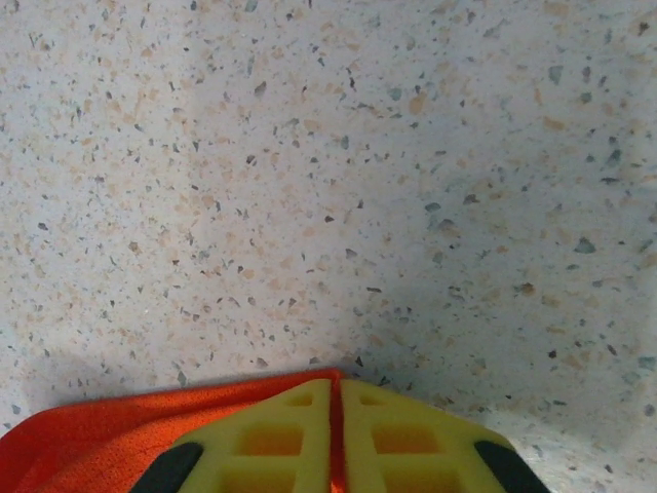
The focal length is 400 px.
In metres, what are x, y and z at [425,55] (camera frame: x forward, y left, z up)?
(0.089, -0.021, 0.043)

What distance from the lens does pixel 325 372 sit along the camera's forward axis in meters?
0.10

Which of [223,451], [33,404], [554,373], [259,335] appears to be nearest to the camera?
[223,451]

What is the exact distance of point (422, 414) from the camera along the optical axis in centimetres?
7.2

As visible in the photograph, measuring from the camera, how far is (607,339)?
8.2 centimetres

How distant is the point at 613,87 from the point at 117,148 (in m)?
0.13

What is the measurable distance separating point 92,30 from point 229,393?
115mm

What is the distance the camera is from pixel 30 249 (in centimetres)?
13.6

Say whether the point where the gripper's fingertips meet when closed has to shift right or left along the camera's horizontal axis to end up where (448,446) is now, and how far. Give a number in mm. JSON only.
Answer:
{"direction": "right", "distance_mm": 17}

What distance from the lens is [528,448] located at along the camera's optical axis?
0.09 meters

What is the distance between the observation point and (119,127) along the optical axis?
11.9cm

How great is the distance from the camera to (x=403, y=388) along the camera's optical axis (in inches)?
3.84

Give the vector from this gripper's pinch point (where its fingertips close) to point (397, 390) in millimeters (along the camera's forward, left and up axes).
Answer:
(5, -15, 0)

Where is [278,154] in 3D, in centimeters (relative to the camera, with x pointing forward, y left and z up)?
(10.3, 1.3, 2.5)

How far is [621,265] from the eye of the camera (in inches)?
3.16

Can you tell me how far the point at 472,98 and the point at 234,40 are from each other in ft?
0.20

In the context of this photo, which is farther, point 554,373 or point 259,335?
point 259,335

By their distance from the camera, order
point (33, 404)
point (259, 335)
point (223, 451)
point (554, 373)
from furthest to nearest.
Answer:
point (33, 404)
point (259, 335)
point (554, 373)
point (223, 451)

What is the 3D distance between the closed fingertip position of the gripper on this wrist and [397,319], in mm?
24

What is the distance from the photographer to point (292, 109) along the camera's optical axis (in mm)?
101

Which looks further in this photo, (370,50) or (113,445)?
(113,445)

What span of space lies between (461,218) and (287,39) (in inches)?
2.41

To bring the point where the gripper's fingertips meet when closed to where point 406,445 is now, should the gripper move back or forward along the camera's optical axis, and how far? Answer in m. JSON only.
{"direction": "back", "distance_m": 0.021}

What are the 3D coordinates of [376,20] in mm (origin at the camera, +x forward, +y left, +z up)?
(92, -11, 53)

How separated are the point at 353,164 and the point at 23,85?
117 mm

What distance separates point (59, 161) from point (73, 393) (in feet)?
0.26
